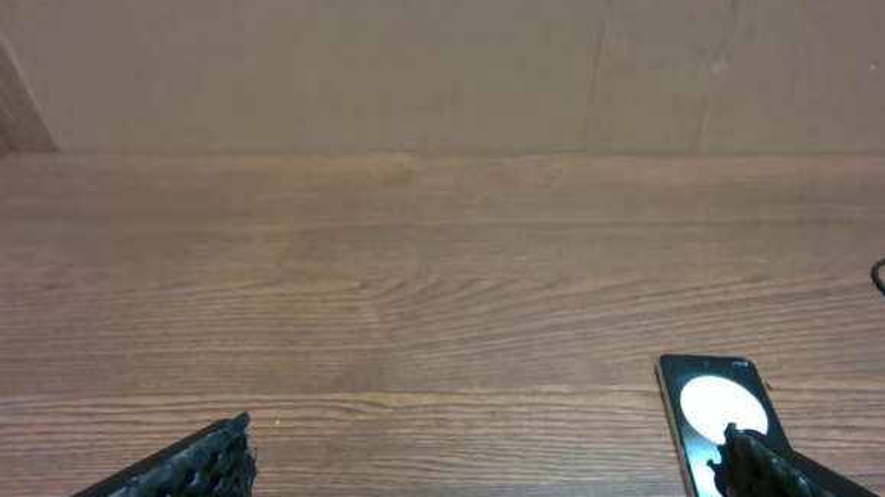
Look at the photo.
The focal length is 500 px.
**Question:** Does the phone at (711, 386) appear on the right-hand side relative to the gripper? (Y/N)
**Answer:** Y

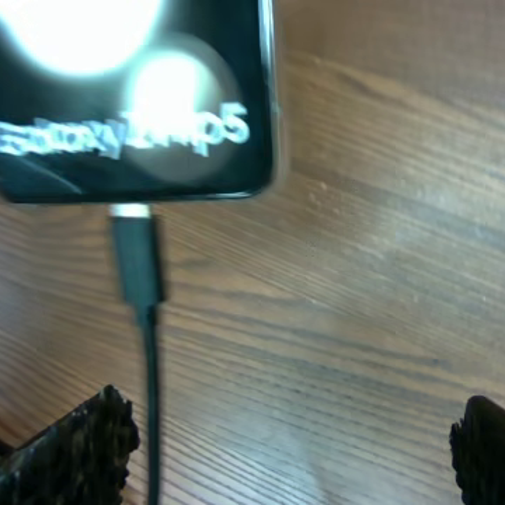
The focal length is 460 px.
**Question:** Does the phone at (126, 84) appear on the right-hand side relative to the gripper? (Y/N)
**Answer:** N

